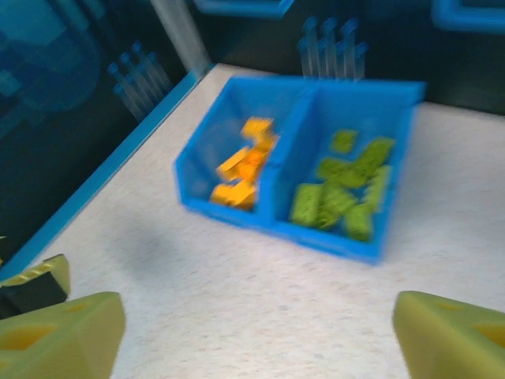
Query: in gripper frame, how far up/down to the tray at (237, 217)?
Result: 15.9 centimetres down
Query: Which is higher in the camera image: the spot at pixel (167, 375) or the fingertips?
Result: the fingertips
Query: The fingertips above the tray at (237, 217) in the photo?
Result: no
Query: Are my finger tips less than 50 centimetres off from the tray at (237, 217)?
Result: yes
